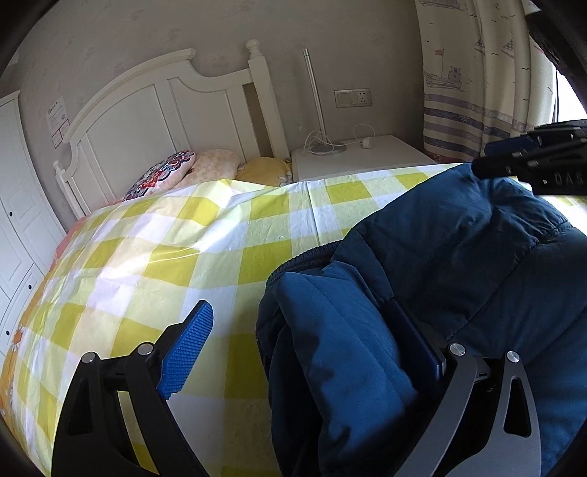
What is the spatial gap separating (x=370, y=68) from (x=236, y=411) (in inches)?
46.23

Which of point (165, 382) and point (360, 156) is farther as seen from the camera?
point (360, 156)

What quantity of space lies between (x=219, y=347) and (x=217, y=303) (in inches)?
1.86

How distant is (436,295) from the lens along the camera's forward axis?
0.326ft

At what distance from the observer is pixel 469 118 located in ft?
1.825

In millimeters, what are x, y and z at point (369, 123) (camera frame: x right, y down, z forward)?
(352, -569, 927)

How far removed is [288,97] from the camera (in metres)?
0.853

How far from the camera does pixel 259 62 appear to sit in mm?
694

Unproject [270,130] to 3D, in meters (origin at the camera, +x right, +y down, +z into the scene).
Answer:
(-0.108, -0.493, 0.903)

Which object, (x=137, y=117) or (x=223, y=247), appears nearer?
(x=223, y=247)

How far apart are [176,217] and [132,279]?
0.124 m

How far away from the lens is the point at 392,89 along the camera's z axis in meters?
0.817

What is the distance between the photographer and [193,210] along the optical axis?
309mm

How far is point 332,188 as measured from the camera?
332mm

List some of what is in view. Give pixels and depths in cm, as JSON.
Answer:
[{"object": "yellow-and-white checked bed cover", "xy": [175, 257], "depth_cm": 24.2}, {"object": "big dark blue padded jacket", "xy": [458, 264], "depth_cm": 9.7}, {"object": "white headboard", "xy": [164, 109], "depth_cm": 78.7}, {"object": "white nightstand", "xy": [360, 157], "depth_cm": 77.2}]

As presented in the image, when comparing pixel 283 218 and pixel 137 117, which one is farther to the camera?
pixel 137 117

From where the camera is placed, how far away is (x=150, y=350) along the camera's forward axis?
6.4 centimetres

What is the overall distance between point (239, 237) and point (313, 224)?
9.4 cm
